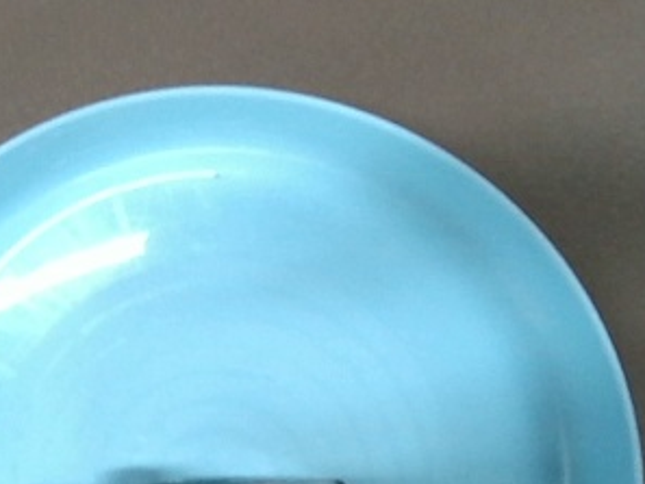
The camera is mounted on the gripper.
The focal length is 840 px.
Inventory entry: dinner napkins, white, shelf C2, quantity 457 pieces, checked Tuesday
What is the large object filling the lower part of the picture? A light blue plate
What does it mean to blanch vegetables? Boil briefly, then cool in ice water
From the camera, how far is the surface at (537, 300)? approximately 18.6 cm
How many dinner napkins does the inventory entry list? 457 pieces
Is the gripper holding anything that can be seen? Nothing that can be seen
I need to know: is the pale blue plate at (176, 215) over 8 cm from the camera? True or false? true
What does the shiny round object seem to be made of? Glossy plastic or glazed ceramic
